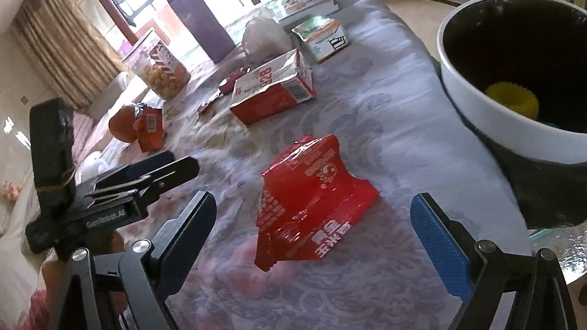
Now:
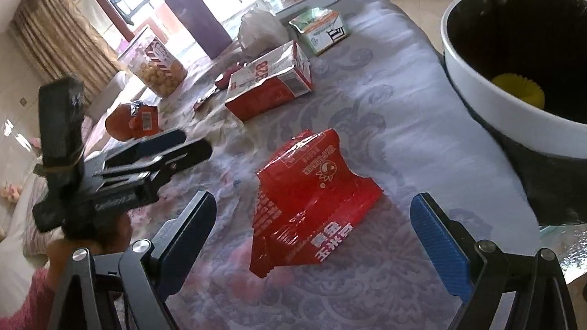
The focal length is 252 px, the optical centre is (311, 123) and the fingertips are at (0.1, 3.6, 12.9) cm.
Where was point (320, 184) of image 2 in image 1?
[321, 185]
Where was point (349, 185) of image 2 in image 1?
[348, 186]
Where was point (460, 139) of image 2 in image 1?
[453, 145]
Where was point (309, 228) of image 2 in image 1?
[310, 226]
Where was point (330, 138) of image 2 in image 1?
[331, 142]
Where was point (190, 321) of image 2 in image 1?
[193, 316]
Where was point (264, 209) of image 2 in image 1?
[269, 206]
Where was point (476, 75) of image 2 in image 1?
[468, 86]
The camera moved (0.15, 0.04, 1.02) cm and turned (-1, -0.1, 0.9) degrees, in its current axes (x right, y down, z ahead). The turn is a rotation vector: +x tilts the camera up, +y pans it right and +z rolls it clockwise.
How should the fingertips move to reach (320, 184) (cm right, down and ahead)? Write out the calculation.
In image 1: (321, 185)
Lens distortion: small
Corrected for the turn = (321, 185) rotated by (1, 0.1, -0.9) degrees = (322, 180)
Shift in y = 180 - 184 = -4 px, too small to triangulate
Depth by eye ≈ 11.9 cm
Right of the camera = (x - centre x) · depth / focal length = (320 - 311) · 11.9 / 252 = 0.4 cm
Down from the camera = (y - centre y) · depth / focal length = (184 - 123) · 11.9 / 252 = 2.9 cm
Offset = (right, down, depth) - fingertips = (0.4, 2.9, 11.9) - (0.1, 3.6, 12.9) = (0.3, -0.7, -1.0) cm
Would closing now pinch that exact spot? yes
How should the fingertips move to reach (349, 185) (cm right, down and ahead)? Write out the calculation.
In image 1: (348, 186)
Lens distortion: small
Corrected for the turn = (348, 186) rotated by (1, 0.1, -0.9) degrees = (349, 181)
Shift in y = 181 - 185 = -4 px, too small to triangulate
Depth by eye ≈ 12.3 cm
Right of the camera = (x - centre x) · depth / focal length = (349 - 311) · 12.3 / 252 = 1.9 cm
Down from the camera = (y - centre y) · depth / focal length = (185 - 123) · 12.3 / 252 = 3.0 cm
Offset = (right, down, depth) - fingertips = (1.9, 3.0, 12.3) - (0.1, 3.6, 12.9) = (1.8, -0.6, -0.6) cm
Would closing now pinch that exact spot? yes
